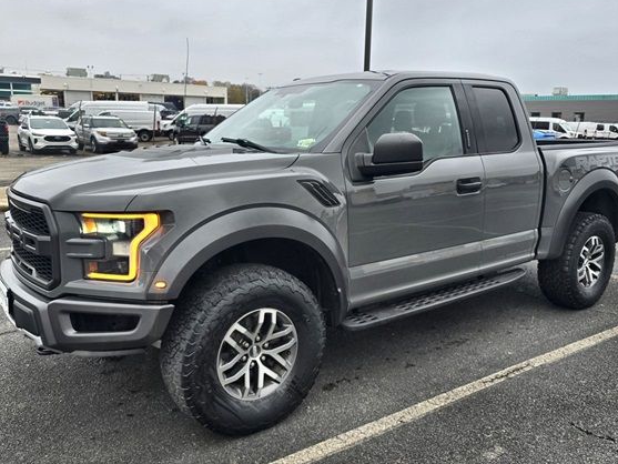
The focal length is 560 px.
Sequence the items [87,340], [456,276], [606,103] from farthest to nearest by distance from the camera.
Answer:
1. [606,103]
2. [456,276]
3. [87,340]

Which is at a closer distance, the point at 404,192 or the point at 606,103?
the point at 404,192

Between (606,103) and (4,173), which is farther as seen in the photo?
(606,103)

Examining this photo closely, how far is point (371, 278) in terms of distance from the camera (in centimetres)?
334

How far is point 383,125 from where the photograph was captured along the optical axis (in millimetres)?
3493

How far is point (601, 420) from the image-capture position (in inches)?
121

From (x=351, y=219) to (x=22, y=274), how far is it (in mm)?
1779

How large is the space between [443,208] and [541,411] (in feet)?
4.44

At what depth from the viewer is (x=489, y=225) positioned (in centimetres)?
398

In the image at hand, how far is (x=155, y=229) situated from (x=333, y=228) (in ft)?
3.28

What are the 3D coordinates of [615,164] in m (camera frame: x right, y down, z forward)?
(2.73, -0.60, 4.91)

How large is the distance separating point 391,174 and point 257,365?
1361 millimetres

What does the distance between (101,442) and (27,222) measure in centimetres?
119

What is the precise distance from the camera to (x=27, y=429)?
9.85 ft

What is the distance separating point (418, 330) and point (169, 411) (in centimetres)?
209

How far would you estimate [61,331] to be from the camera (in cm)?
254

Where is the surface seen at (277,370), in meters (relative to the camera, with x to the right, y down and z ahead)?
(-0.17, 0.75, 3.02)

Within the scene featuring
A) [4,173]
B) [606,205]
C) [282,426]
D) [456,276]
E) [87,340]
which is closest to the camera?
[87,340]

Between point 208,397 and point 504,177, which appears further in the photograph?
point 504,177

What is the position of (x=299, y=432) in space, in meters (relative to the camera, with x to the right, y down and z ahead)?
(-0.05, 1.07, 2.97)

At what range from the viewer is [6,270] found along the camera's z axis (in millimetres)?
3171

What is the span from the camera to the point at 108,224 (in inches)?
100

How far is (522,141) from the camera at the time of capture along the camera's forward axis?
14.1ft
